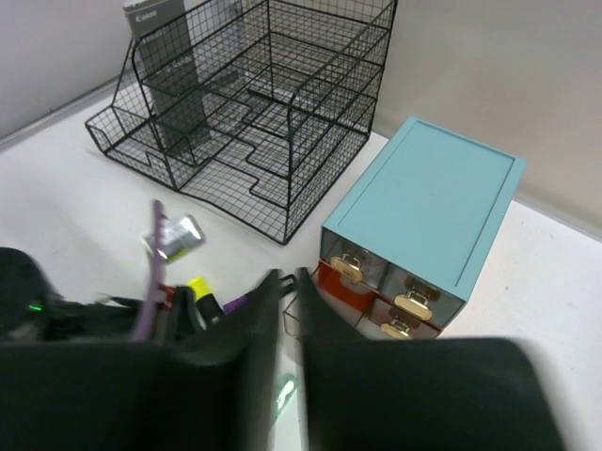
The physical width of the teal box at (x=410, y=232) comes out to 157 millimetres.
